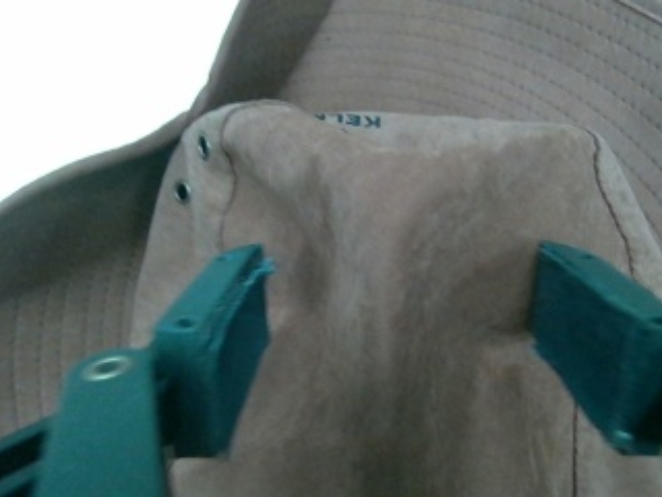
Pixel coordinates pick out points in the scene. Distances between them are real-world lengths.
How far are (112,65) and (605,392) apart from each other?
27.2cm

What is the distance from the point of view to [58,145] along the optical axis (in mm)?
244

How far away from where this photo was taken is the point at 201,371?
71 millimetres

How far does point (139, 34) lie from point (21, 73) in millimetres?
69

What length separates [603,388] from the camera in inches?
3.05

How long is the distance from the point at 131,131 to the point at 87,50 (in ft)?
0.191

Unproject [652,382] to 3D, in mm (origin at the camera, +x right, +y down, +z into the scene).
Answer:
(52, 22, 70)

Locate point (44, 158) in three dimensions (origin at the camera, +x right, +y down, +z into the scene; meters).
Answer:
(-0.151, -0.048, 0.244)

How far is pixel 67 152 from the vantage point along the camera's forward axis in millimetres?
243

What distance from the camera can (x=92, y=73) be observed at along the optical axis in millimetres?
251

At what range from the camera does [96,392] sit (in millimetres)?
64

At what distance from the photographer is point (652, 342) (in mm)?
68

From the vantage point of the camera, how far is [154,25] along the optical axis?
25.3 cm

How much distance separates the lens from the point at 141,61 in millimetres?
249

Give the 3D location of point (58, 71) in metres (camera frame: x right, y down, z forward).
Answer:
(-0.150, -0.098, 0.254)
